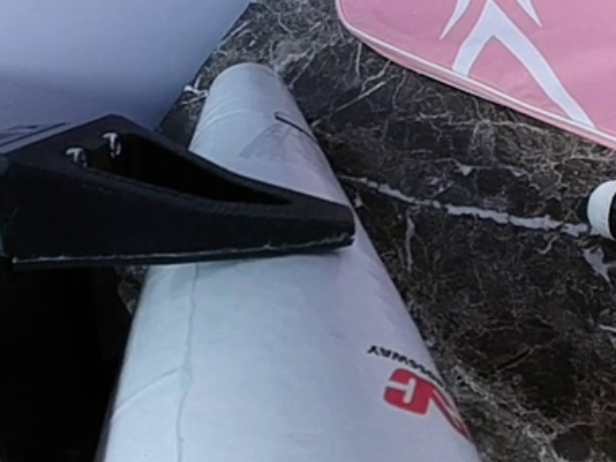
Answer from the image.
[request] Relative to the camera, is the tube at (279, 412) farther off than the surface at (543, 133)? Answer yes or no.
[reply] no
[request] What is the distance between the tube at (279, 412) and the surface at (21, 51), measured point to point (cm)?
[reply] 54.6
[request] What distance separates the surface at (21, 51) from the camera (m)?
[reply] 0.491
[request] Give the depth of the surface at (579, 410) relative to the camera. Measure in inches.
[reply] 8.1
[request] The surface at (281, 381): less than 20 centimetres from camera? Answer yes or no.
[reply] yes
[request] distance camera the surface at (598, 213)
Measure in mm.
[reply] 218
